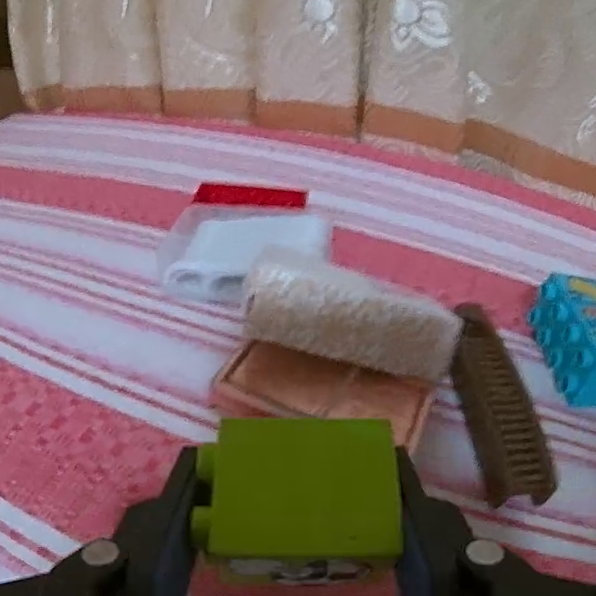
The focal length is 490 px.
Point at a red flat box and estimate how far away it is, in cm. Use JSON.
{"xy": [254, 195], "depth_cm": 27.4}
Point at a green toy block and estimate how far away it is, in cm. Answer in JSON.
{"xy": [307, 491], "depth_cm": 9.7}
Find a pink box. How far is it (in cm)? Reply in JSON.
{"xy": [313, 390], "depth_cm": 17.1}
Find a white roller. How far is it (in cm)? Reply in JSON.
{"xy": [351, 322], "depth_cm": 17.1}
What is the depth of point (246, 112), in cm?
42.3
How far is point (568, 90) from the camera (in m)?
0.327
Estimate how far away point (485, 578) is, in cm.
7.0
